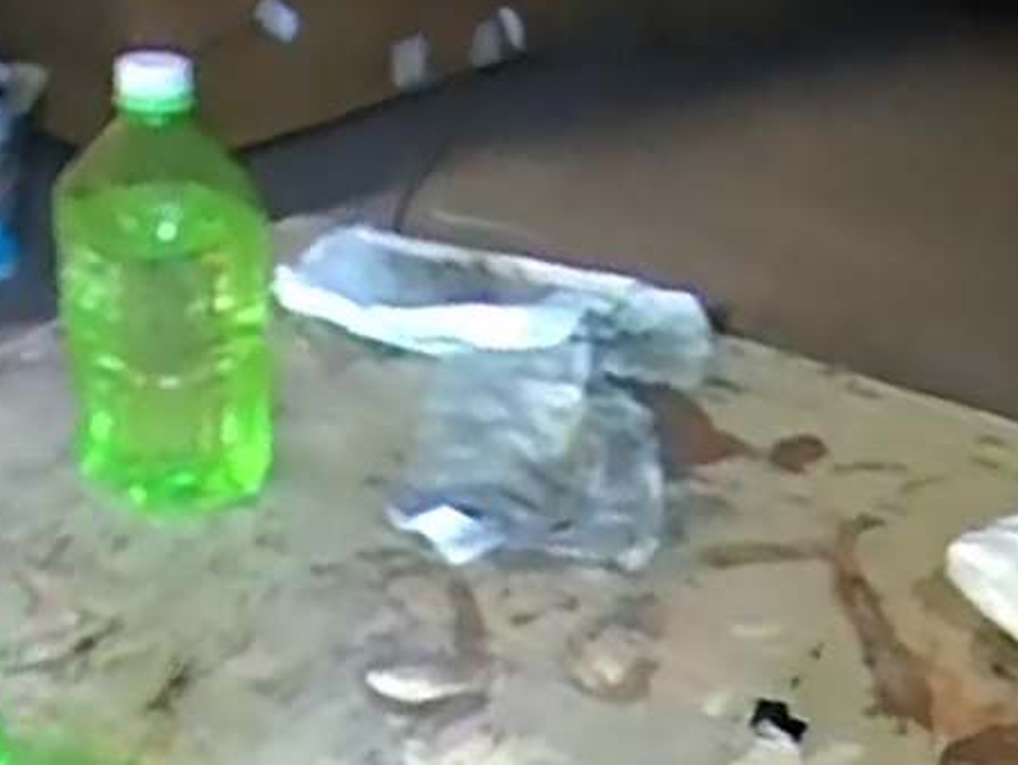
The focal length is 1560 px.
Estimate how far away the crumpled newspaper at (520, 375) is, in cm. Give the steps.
Edges: (281, 305), (703, 305)
Actual size ≈ 24.4 cm
Size in the image = 703 - 281 = 422 px
Distance = focal length * actual size / size in the image = 1560 * 24.4 / 422 = 90.2 cm
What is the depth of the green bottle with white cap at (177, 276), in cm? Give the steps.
Edges: (163, 49), (163, 507)
Actual size ≈ 22.2 cm
Size in the image = 507 - 49 = 458 px
Distance = focal length * actual size / size in the image = 1560 * 22.2 / 458 = 75.6 cm
